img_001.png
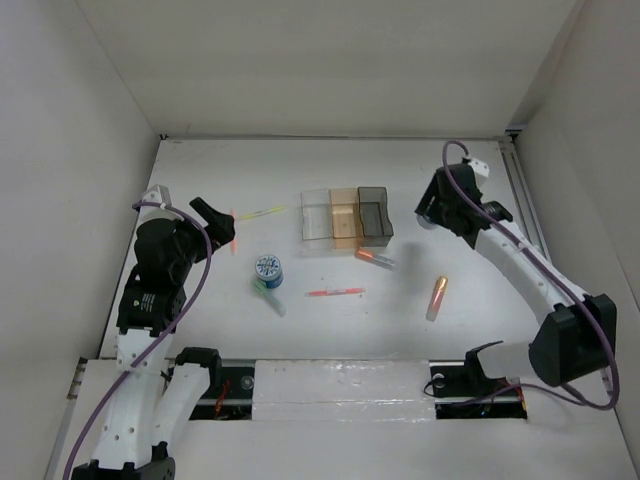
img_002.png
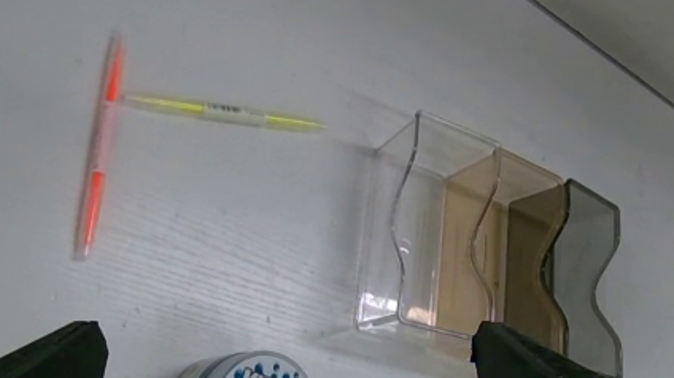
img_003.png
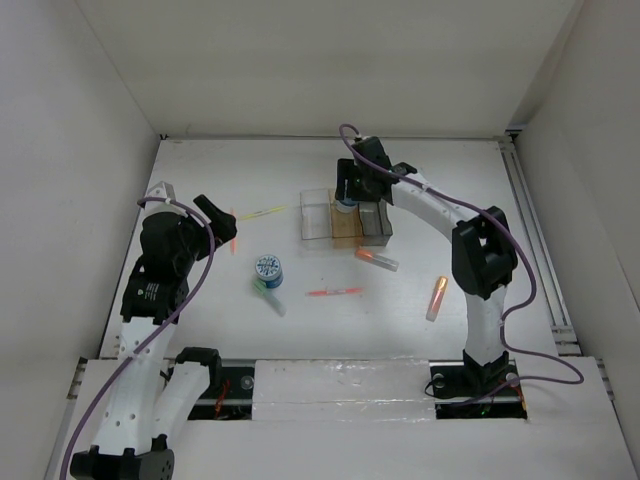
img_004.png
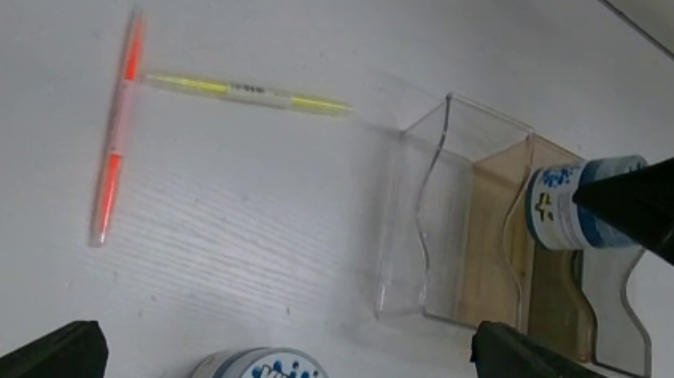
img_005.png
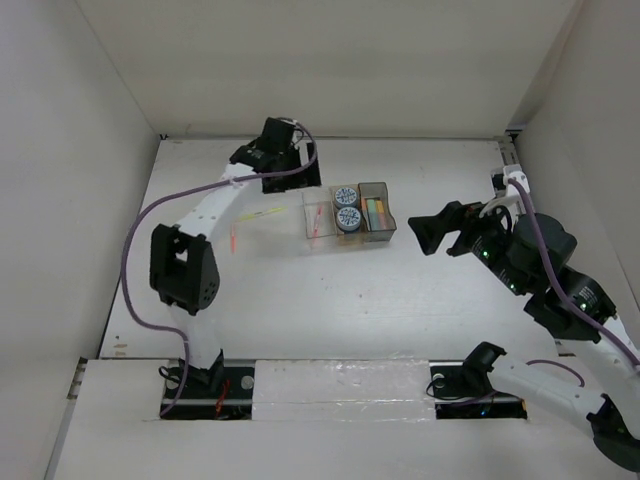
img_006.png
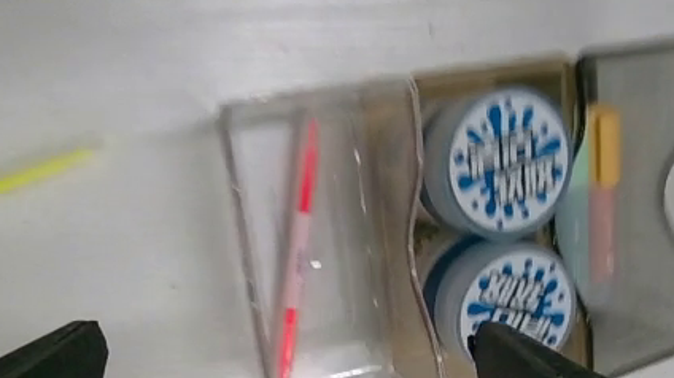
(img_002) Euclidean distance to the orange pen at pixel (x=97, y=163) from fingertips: 27.9 centimetres
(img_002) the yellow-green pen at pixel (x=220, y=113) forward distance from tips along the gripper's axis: 27.7 centimetres
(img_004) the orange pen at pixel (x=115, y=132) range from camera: 37.2 centimetres
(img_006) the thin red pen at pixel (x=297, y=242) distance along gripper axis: 12.9 centimetres
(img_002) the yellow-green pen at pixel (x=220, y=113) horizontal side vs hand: Left
